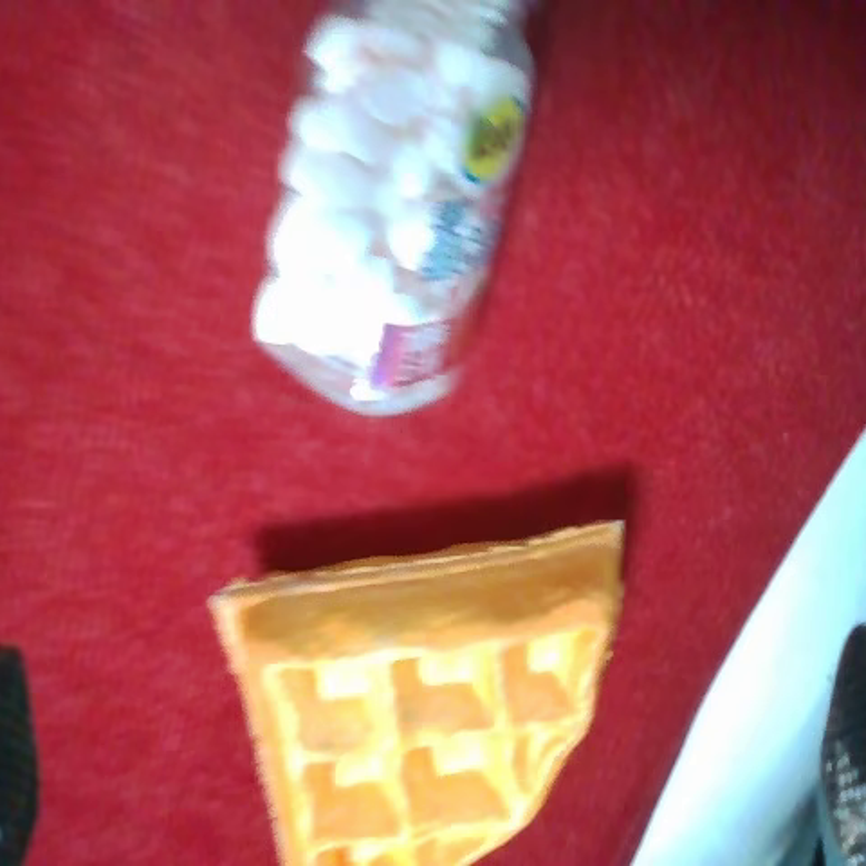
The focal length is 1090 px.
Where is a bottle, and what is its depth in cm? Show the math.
Location: (406, 125)
Endpoints: (279, 172), (502, 218)
Apparent size = √((502 − 279)² + (218 − 172)²) = 228 px
True size ≈ 4.1 cm
Distance = focal length × true size ÷ apparent size = 1090 × 4.1 ÷ 228 = 19.6 cm
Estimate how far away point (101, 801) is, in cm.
26.8
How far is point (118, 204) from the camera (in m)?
0.209
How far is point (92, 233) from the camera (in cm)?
21.1
